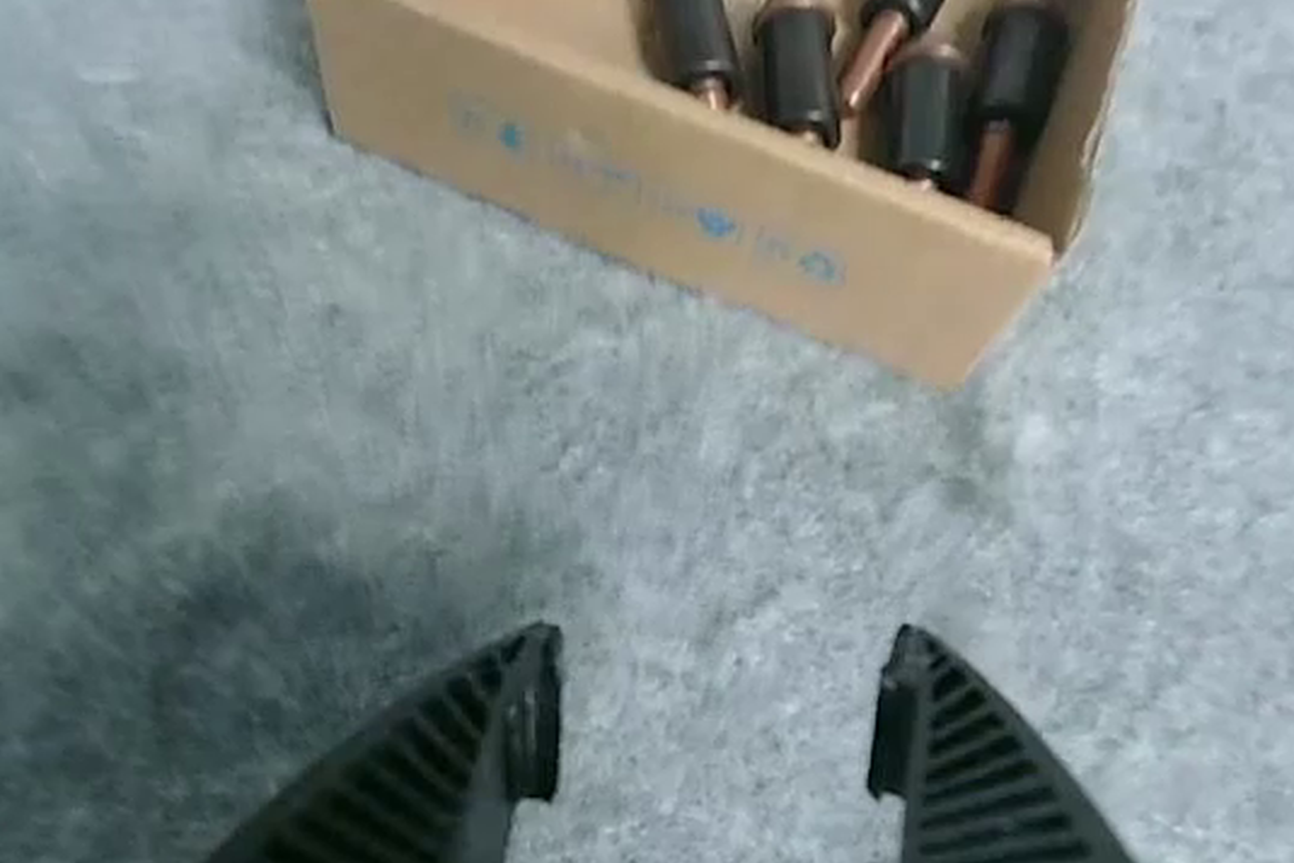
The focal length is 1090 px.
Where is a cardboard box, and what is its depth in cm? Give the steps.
Location: (642, 170)
Edge pixels: (332, 128), (1101, 128)
Apparent size = 1101 - 332 = 769 px
Real size ≈ 16.3 cm
Distance = focal length * real size / apparent size = 1090 * 16.3 / 769 = 23.1 cm
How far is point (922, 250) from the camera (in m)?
0.205
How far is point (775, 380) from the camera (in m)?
0.235
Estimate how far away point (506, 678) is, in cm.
11.7
